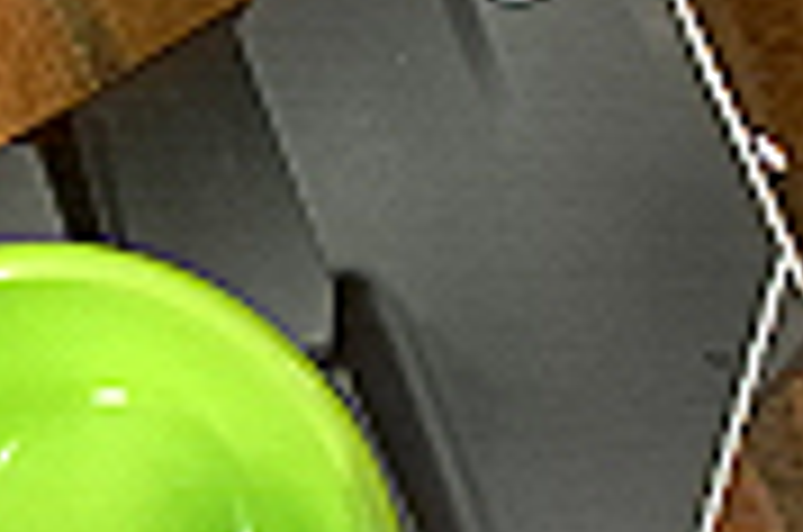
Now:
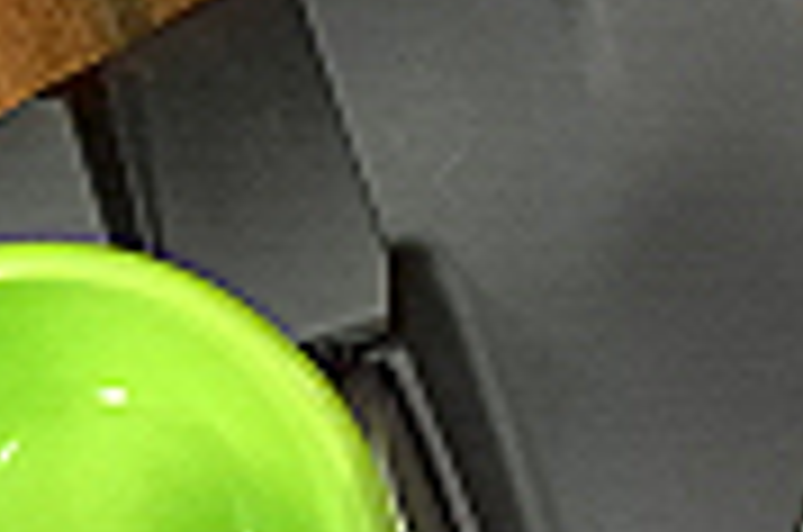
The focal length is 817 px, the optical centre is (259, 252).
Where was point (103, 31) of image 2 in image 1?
[77, 75]
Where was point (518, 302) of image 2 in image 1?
[447, 324]
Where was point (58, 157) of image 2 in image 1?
[32, 202]
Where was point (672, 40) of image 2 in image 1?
[567, 89]
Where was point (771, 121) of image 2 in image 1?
[654, 160]
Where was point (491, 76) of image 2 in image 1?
[414, 122]
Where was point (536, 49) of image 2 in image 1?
[452, 98]
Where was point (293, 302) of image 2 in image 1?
hidden
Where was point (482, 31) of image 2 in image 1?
[404, 82]
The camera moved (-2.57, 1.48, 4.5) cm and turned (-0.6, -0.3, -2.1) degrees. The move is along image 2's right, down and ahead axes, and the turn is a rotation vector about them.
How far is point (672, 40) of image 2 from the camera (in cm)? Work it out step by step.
Match in image 1: (567, 89)
Lens distortion: small
Without the rotation = (567, 89) rotated by (0.6, 0.3, 2.1) degrees = (578, 91)
Shift in x = 578 - 672 = -94 px
Pixels from centre = 578 - 259 = 319 px
Depth = (focal length * move right - pixels from centre * move ahead) / shift = (817 * (-2.57) - 319 * 4.5) / (-94) = (-2099.69 - 1435.5) / (-94) = -3535.19 / (-94) = 37.6 cm
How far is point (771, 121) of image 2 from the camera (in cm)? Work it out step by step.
Match in image 1: (654, 160)
Lens distortion: small
Without the rotation = (654, 160) rotated by (0.6, 0.3, 2.1) degrees = (663, 166)
Shift in x = 663 - 771 = -108 px
Pixels from centre = 663 - 259 = 404 px
Depth = (focal length * move right - pixels from centre * move ahead) / shift = (817 * (-2.57) - 404 * 4.5) / (-108) = (-2099.69 - 1818) / (-108) = -3917.69 / (-108) = 36.3 cm
